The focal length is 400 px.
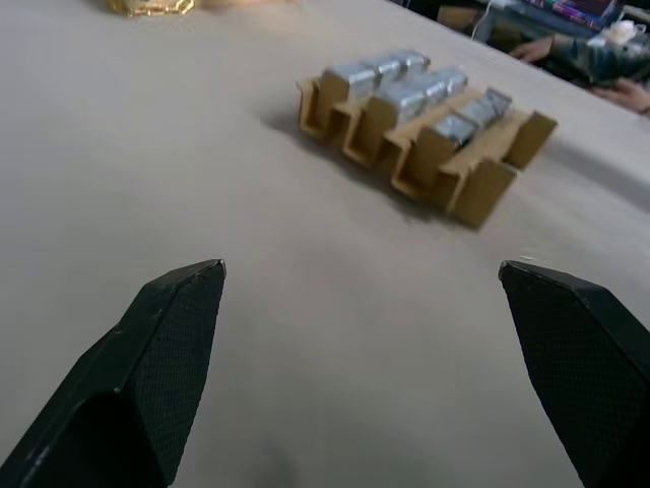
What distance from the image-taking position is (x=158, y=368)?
0.212 ft

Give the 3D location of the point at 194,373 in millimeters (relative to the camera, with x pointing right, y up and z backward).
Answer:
(-26, -26, -80)

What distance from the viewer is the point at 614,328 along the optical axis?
6.6cm

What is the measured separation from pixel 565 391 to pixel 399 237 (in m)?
0.166

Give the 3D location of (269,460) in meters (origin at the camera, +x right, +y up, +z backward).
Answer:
(-0.015, -0.060, -0.111)

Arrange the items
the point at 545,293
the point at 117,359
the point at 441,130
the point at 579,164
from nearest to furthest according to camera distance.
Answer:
1. the point at 117,359
2. the point at 545,293
3. the point at 441,130
4. the point at 579,164

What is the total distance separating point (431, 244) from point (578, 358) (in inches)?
6.74

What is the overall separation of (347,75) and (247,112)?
0.080 metres

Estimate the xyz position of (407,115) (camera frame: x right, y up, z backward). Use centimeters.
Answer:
(5.8, 9.2, -28.3)

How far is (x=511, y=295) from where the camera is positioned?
0.322 ft

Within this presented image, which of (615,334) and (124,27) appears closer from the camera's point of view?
(615,334)

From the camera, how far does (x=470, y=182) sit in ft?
0.837

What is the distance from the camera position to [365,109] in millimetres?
284

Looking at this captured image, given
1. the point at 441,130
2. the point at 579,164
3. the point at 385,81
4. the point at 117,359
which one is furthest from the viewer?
the point at 579,164

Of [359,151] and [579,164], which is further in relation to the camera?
[579,164]

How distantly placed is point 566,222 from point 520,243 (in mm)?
71

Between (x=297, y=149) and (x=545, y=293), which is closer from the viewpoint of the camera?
(x=545, y=293)

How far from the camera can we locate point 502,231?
27.2 cm

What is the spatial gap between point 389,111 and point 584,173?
0.246 meters

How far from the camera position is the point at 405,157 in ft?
0.887

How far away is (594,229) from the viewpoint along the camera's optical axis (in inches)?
12.29

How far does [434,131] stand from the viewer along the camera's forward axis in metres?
0.260

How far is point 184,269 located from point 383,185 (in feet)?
0.677
